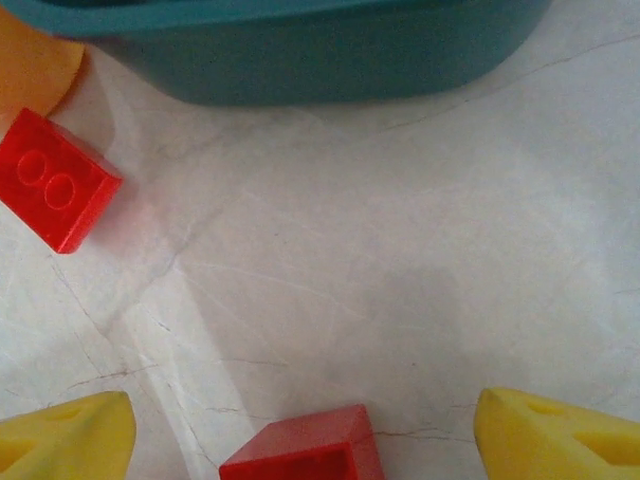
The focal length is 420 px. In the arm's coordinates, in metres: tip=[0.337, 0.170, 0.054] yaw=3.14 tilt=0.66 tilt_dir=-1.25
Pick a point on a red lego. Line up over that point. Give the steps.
Red lego: at (41, 177)
Going straight down, the gripper lands at: (333, 384)
Error right in the picture ≈ -0.097 m
Error up in the picture ≈ 0.071 m
Picture right, in the arm's axes = (cos(yaw), sin(yaw)) = (cos(3.14), sin(3.14)) = (-1.000, 0.002)
Picture up, in the arm's axes = (-sin(yaw), cos(yaw)) = (-0.002, -1.000)
Move = error right * picture right + error up * picture up = -0.097 * (-1.000, 0.002) + 0.071 * (-0.002, -1.000) = (0.097, -0.071) m
Goal = tip + move = (0.337, 0.170) + (0.097, -0.071) = (0.434, 0.099) m
Length of the move = sqrt(0.097^2 + (-0.071)^2) = 0.120 m
Lined up already (within 0.02 m)? 0.120 >= 0.02, so no
